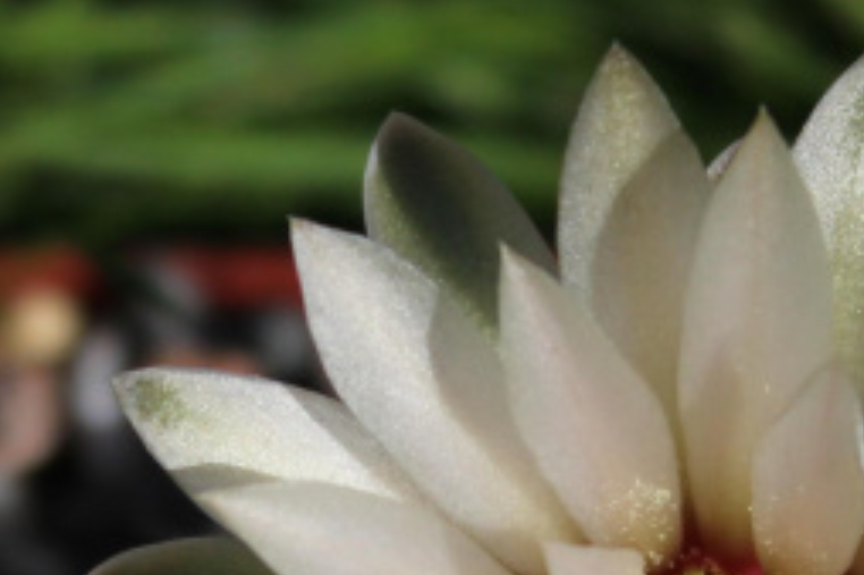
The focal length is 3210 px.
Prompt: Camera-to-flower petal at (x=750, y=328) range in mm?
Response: approximately 126 mm

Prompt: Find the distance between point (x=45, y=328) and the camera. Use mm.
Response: approximately 197 mm

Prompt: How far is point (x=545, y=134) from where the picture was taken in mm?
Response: approximately 210 mm

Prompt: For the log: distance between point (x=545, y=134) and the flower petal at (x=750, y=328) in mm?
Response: approximately 87 mm

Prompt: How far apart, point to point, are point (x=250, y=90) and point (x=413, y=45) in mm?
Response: approximately 11 mm

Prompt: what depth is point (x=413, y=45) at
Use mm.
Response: approximately 204 mm

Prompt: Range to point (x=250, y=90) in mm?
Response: approximately 205 mm

